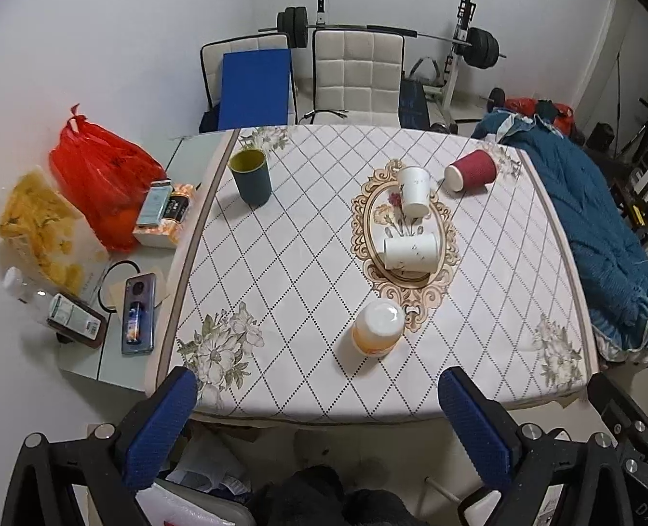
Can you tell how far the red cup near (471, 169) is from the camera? Around 22.4 inches.
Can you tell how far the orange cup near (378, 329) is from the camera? Around 14.8 inches.
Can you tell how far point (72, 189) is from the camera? Around 16.9 inches.
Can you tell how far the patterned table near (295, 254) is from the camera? Around 21.2 inches.
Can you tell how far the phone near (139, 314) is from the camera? Around 18.3 inches.
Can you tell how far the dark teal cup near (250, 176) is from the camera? Around 20.4 inches.
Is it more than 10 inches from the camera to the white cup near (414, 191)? yes
